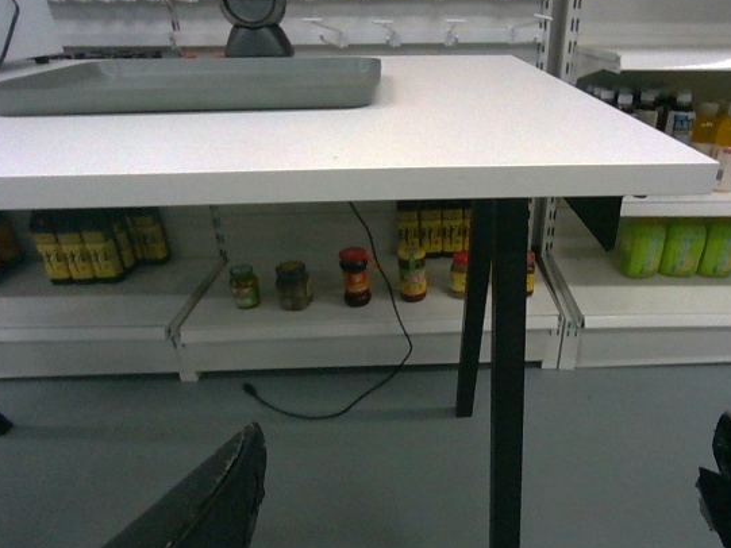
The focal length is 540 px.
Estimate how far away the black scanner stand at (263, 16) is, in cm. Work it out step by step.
Real span ≈ 7.8 cm
Edges: (230, 21), (285, 14)
Span in pixels = √((285 - 230)² + (21 - 14)²) = 55 px
Depth = focal length × real span / span in pixels = 540 × 7.8 / 55 = 76.6 cm
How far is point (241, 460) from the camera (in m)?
0.087
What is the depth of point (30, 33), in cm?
82.8
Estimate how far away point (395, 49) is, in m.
1.363
